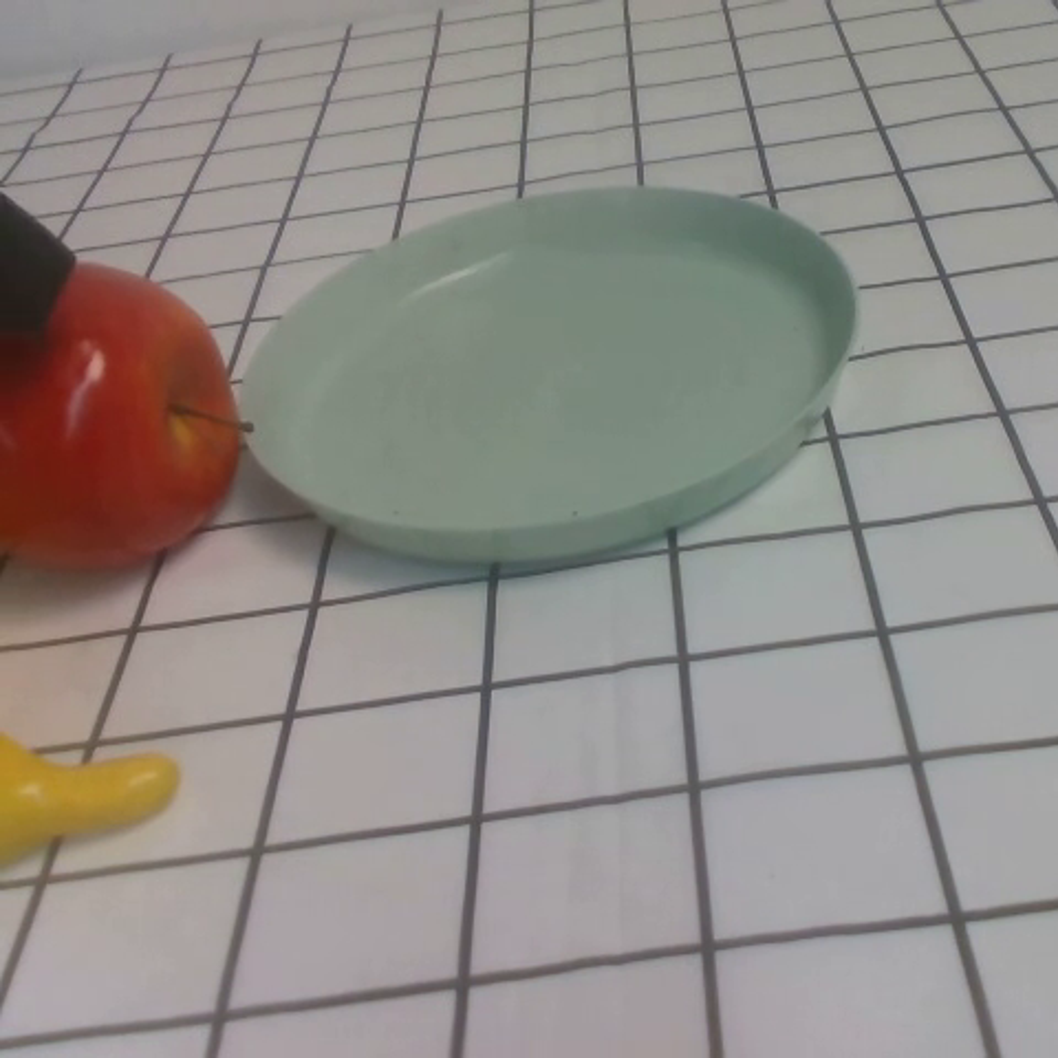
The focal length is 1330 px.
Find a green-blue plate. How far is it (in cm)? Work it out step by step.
Position in the image: (554, 364)
Endpoints: (256, 453), (856, 303)
Size in the image = sqrt((856 - 256)^2 + (453 - 303)^2) = 618 px
True size ≈ 18.6 cm
Depth = focal length * true size / size in the image = 1330 * 18.6 / 618 = 40.0 cm
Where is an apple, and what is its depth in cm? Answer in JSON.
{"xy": [100, 422], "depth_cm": 34.4}
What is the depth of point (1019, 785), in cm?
29.5
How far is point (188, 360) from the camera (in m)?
0.372
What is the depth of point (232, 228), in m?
0.537
